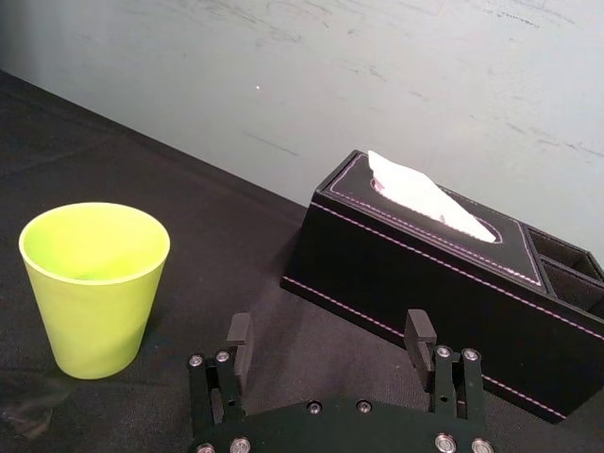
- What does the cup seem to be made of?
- Plastic
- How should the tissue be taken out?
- Pinch it and pull gently upward
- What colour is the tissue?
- White
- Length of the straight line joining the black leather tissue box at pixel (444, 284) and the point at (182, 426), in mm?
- I get 187 mm.
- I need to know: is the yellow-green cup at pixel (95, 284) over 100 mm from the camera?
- yes
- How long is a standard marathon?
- A standard marathon is about 42.2 kilometres long.
